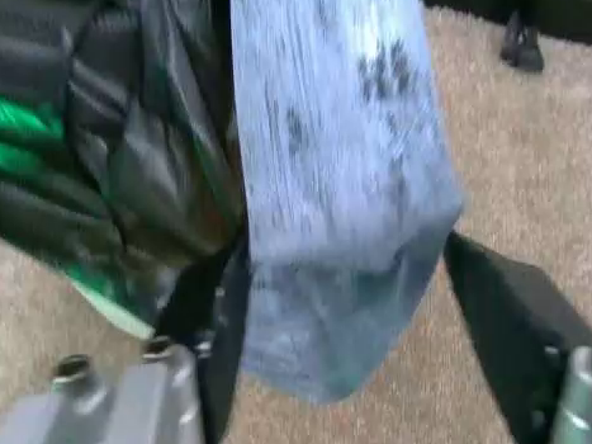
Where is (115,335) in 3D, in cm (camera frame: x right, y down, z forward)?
(-15.8, 7.5, 35.9)

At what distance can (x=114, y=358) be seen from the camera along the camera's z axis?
0.351m

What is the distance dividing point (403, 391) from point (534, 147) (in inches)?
10.44

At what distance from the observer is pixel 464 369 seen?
35.7 cm

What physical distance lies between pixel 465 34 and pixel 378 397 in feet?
1.188

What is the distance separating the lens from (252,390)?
34.5 centimetres

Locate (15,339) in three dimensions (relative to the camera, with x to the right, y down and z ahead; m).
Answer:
(-0.242, 0.076, 0.355)

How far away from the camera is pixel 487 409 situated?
13.53 inches

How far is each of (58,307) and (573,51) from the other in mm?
619

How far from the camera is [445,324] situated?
1.222 ft

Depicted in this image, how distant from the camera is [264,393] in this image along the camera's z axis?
344 mm

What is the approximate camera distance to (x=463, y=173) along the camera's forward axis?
1.426 ft

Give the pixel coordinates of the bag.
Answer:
[334,176]

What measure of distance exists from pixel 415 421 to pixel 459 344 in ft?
0.230

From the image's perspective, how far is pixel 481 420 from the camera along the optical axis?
0.340m
